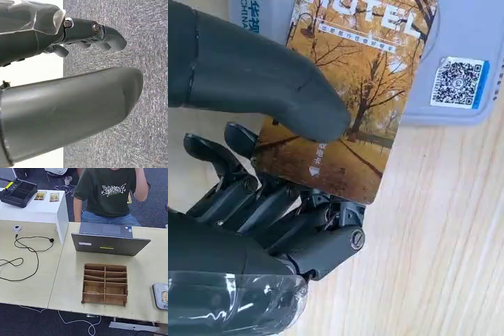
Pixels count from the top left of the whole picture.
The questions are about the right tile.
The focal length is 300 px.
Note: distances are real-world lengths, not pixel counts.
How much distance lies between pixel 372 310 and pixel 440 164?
0.123 metres

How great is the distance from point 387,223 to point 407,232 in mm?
17

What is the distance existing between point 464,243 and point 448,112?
110 mm

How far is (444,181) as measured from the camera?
19.3 centimetres

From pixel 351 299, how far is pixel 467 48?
179mm

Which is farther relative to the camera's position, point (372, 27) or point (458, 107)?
point (458, 107)

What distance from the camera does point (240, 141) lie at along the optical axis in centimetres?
13.6

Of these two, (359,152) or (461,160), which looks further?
(461,160)

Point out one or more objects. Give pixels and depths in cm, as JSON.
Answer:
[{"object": "grey-blue card sensor", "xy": [471, 70], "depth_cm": 14.6}, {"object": "orange hotel card", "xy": [352, 92], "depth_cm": 12.2}]

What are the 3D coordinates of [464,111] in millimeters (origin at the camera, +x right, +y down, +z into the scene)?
(66, -29, 154)

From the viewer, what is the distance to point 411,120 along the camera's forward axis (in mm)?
154

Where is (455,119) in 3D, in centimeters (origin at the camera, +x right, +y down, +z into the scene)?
(6.2, -2.5, 15.5)

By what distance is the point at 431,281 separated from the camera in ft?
0.738

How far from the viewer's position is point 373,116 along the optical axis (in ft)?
0.402

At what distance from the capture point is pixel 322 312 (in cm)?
22.1

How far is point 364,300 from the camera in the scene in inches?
8.74

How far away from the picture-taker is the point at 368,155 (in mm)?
123

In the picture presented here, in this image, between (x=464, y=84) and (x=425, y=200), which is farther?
(x=425, y=200)
